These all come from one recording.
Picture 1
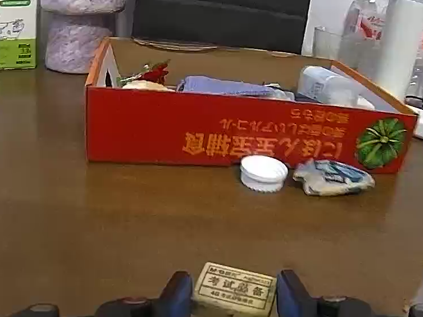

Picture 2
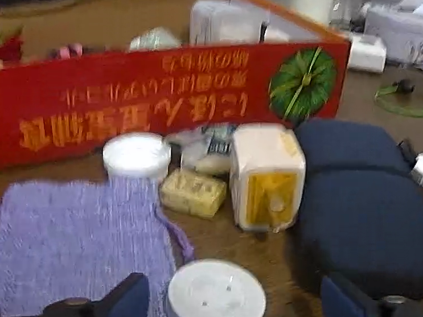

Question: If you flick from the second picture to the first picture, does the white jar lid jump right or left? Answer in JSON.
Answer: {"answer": "right"}

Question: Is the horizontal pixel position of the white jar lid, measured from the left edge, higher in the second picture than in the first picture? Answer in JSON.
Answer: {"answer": "no"}

